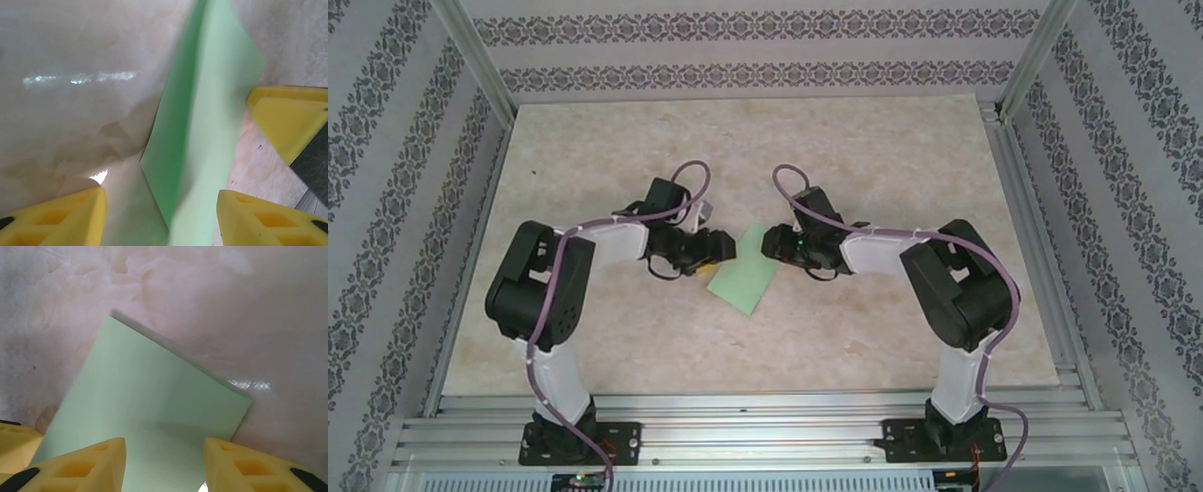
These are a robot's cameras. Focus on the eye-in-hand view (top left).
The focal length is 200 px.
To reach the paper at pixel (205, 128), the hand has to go right.
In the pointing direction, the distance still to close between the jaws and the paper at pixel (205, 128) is 53 mm.
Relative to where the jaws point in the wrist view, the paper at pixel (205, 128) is 10 mm up.
